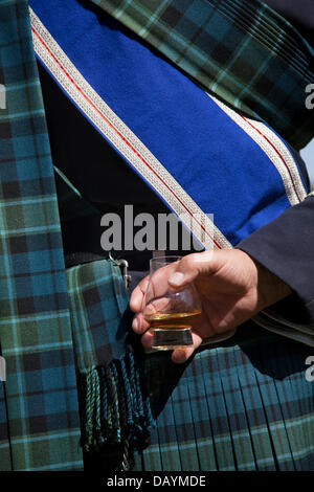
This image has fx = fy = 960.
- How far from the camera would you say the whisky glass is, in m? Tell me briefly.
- About 1.16 m from the camera.
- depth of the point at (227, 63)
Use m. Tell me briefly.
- I'd estimate 1.22 m.
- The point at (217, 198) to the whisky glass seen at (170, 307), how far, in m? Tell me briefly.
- I'd say 0.15 m.
